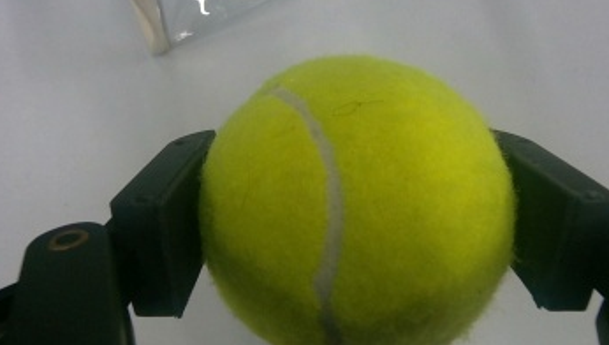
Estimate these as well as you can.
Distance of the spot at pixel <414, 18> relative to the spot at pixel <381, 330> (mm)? 190 millimetres
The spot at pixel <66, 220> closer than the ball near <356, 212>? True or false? false
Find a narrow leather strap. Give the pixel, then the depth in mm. can't see any narrow leather strap
